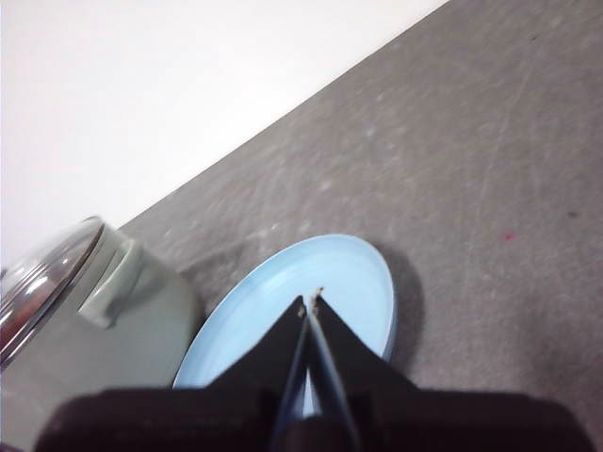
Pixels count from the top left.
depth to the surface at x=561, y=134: 0.303 m
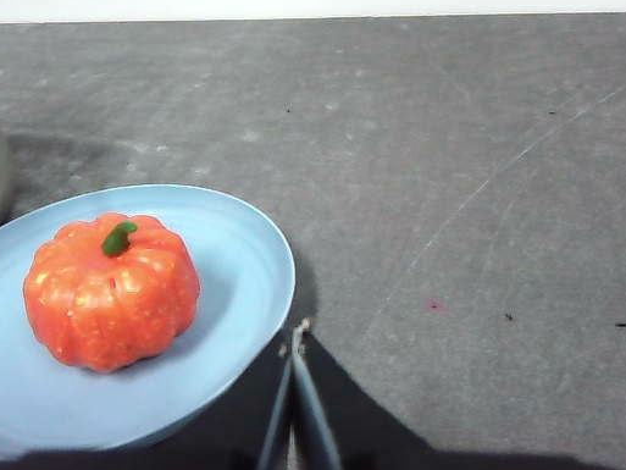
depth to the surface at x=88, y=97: 0.556 m
